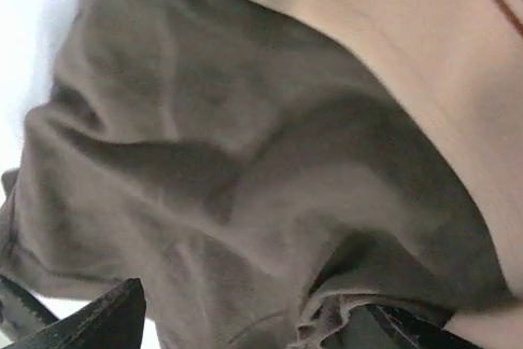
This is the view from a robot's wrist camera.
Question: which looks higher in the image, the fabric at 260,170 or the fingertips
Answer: The fabric at 260,170.

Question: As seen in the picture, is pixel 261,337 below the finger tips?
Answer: Yes.

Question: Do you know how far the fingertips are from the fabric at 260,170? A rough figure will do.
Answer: About 4 cm.

